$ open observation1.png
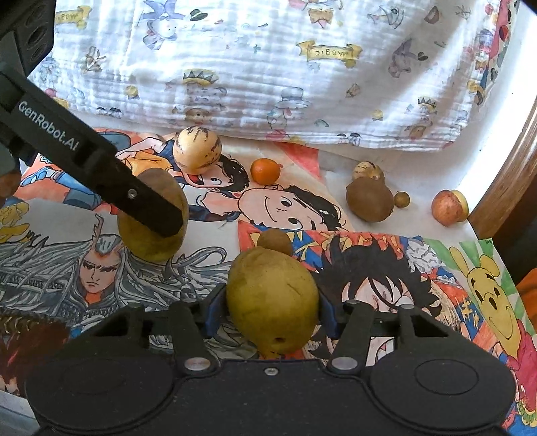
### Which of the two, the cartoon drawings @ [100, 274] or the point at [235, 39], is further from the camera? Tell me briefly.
The point at [235, 39], by depth.

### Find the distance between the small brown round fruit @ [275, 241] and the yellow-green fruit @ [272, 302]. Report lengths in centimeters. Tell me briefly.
8.5 cm

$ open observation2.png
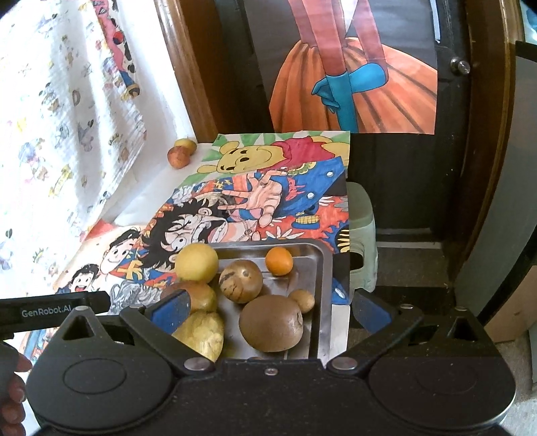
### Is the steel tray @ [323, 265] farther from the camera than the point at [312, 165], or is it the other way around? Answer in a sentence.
The more distant is the point at [312, 165].

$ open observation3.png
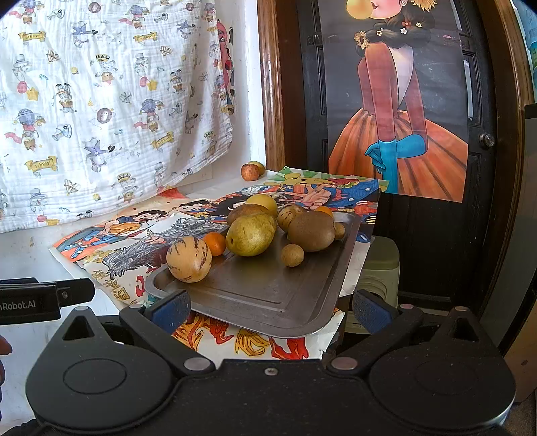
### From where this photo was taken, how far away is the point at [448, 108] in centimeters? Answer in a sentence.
It's roughly 69.1 cm from the lens.

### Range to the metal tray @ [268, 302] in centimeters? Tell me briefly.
23.4 cm, roughly.

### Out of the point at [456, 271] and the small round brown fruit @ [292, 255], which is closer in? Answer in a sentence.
That would be the small round brown fruit @ [292, 255].

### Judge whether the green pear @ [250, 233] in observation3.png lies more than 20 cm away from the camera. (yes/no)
Yes.

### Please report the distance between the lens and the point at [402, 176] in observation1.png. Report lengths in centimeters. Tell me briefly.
About 39.7 cm.

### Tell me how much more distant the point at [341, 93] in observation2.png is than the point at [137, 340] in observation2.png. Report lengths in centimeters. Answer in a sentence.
The gap is 64.3 cm.

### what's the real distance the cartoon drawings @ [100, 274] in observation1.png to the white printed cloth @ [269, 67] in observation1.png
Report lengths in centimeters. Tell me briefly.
Around 24.4 cm.

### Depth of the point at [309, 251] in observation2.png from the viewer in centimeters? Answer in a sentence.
Its depth is about 31.1 cm.

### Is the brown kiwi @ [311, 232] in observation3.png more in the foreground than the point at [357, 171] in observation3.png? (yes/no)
Yes.

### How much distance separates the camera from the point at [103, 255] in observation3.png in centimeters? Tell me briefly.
30.6 cm, roughly.

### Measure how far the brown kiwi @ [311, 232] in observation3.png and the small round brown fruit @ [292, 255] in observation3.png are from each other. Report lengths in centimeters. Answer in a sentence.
I'd say 4.3 cm.

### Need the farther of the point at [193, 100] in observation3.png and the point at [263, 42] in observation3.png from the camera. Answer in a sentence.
It's the point at [263, 42] in observation3.png.

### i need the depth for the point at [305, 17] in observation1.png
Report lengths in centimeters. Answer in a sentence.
It's roughly 18.3 cm from the lens.

